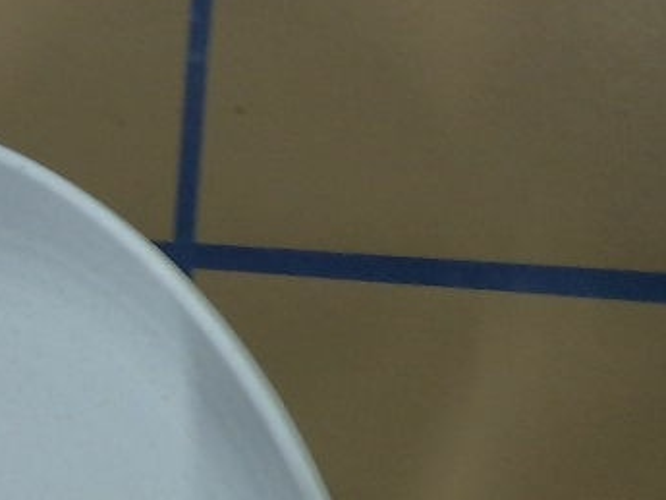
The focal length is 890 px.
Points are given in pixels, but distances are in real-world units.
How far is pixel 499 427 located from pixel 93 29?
0.232m

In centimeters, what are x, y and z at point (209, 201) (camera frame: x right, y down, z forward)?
(-4.9, -1.9, 35.2)

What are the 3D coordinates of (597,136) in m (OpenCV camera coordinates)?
(0.088, -0.038, 0.303)

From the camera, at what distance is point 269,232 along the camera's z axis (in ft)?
1.124

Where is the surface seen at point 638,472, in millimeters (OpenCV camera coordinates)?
(99, 72, 291)

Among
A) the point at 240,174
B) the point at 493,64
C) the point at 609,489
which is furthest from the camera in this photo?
the point at 240,174

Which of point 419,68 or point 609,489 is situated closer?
point 609,489

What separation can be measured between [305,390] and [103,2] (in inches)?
7.27

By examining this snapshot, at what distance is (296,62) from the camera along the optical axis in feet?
1.126

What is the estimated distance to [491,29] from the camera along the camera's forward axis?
0.317 meters

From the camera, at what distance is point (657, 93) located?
0.297 metres

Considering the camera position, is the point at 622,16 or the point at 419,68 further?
the point at 419,68

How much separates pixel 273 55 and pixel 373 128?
2.03 inches

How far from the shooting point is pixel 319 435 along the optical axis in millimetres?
330

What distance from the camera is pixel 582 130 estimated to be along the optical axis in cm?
30.5

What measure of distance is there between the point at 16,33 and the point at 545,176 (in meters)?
0.239

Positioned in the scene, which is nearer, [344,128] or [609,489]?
[609,489]

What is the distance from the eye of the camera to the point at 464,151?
0.318 meters

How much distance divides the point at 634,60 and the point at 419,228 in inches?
3.54

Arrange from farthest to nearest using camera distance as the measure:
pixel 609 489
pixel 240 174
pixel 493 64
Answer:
pixel 240 174 → pixel 493 64 → pixel 609 489

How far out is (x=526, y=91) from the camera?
0.312m

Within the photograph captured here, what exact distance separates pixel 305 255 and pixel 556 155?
0.097 meters

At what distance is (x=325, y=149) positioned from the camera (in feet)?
1.104
